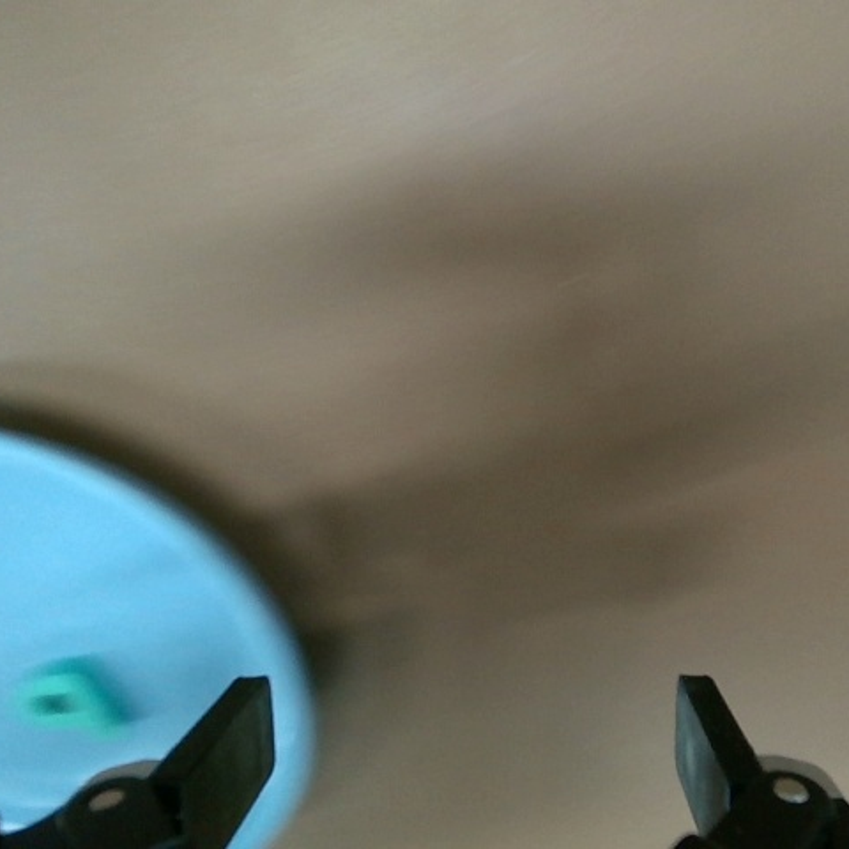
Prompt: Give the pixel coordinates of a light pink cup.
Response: The camera can't see the light pink cup from here.

Prompt: Sideways distance, fingertips to the blue plate located at column 91, row 566? Answer in a sentence.
Response: The lateral offset of the blue plate located at column 91, row 566 from the gripper fingertips is 12.3 cm left.

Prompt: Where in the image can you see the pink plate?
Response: This photo doesn't show any pink plate.

